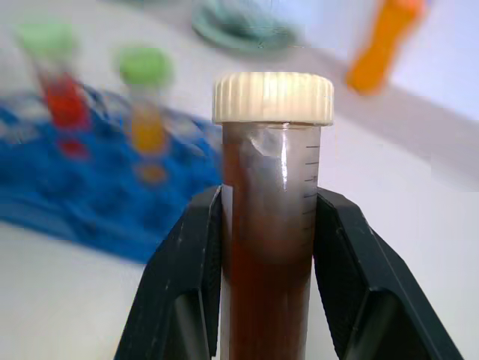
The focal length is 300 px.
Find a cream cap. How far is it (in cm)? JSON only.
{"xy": [247, 97], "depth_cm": 7.4}
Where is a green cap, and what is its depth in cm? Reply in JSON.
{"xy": [144, 65], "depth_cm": 17.9}
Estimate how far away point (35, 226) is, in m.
0.197
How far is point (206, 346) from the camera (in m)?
0.065
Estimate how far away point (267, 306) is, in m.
0.079
